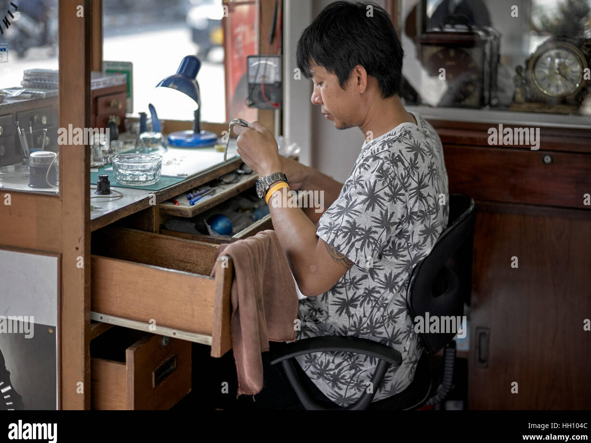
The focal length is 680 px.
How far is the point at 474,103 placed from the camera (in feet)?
9.25

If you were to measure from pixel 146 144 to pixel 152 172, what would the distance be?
548 millimetres

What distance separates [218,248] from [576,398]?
1.63 metres

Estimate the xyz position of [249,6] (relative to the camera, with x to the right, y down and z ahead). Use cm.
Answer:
(-20, -92, 291)

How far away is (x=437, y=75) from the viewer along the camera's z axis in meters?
2.89

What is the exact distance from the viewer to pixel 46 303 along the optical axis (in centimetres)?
172

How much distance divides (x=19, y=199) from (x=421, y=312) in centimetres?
109

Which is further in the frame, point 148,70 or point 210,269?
point 148,70

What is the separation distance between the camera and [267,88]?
2835mm

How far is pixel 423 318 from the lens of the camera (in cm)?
182

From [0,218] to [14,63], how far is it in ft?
1.38

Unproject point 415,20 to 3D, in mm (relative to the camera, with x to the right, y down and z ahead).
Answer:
(509, -855, 2878)

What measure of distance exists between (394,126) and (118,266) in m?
0.81

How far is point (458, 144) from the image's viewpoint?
2522 mm

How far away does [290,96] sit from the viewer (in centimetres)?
300

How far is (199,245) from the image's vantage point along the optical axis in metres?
1.80

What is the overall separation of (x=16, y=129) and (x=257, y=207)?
2.83 feet

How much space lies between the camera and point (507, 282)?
2559 millimetres

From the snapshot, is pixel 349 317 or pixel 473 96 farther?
pixel 473 96

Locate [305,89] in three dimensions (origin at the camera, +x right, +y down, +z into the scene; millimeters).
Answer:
(46, -583, 2981)
